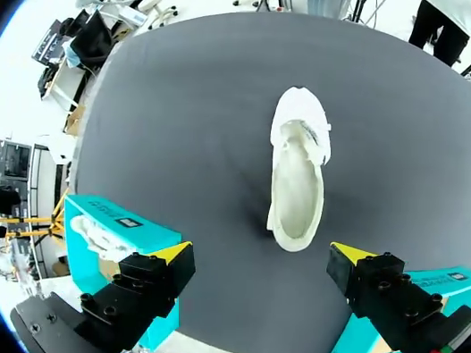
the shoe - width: 2.8 inches
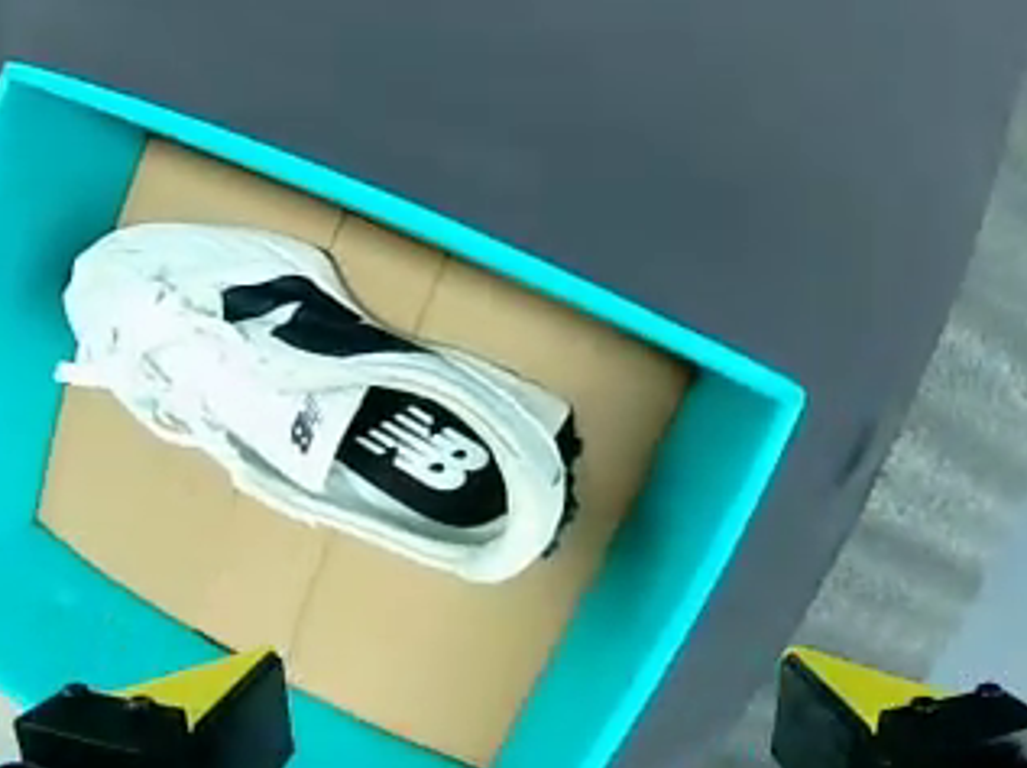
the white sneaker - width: 3.6 inches
